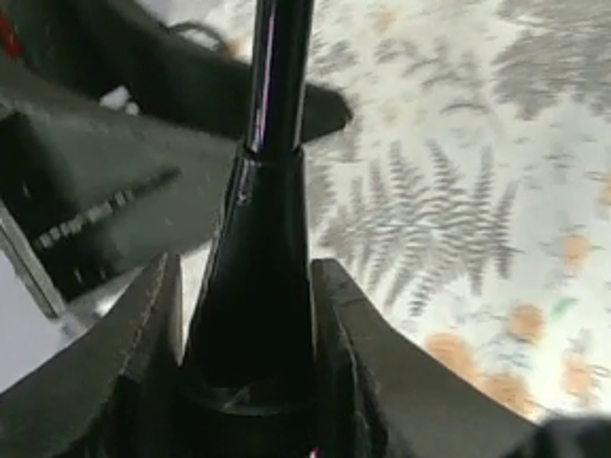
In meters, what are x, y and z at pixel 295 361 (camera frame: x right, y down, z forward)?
(-0.002, 0.019, 0.123)

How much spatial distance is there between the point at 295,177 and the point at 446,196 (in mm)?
353

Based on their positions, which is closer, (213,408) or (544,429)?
(544,429)

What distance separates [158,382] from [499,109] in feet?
1.20

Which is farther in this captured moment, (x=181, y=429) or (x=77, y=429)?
(x=181, y=429)

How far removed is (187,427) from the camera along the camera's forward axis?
0.12m

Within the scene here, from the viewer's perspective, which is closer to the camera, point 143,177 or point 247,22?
point 143,177

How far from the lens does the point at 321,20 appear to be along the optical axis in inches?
23.01

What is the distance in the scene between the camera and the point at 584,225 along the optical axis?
386 mm

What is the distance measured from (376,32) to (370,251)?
143 millimetres

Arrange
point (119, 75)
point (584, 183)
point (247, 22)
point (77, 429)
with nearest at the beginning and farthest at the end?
point (77, 429) < point (119, 75) < point (584, 183) < point (247, 22)

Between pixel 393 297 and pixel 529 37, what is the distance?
161mm

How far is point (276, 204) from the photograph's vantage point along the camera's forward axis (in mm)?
114

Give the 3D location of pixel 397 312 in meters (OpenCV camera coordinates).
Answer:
(0.051, 0.047, 0.475)

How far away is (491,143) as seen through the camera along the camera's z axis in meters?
0.44

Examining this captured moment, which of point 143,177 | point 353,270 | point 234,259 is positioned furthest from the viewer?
point 353,270

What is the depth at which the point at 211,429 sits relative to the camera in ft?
0.40

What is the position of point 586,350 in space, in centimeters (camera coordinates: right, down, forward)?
(12.3, 5.3, 37.6)

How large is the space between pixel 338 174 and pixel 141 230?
0.31m

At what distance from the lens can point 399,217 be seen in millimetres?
486

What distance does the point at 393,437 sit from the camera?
0.07 meters

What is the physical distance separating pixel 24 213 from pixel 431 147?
283 mm

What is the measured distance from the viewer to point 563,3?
415mm
